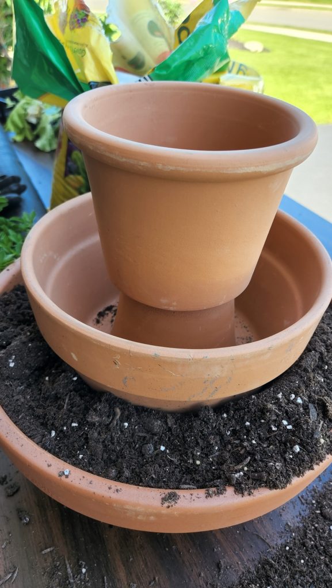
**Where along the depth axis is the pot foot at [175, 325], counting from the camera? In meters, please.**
In camera coordinates, the pot foot at [175, 325] has a depth of 0.515 m.

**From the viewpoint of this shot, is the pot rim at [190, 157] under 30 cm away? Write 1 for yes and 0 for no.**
0

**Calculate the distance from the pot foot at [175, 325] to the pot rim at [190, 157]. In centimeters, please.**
As the crow flies, the pot foot at [175, 325] to the pot rim at [190, 157] is 20.4 cm.

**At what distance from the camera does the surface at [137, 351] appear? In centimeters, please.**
From where the picture was taken, the surface at [137, 351] is about 40.7 cm away.

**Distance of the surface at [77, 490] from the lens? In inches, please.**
From the viewpoint of this photo, the surface at [77, 490] is 16.4 in away.

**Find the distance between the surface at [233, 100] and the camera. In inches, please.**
The range from the camera to the surface at [233, 100] is 19.2 in.

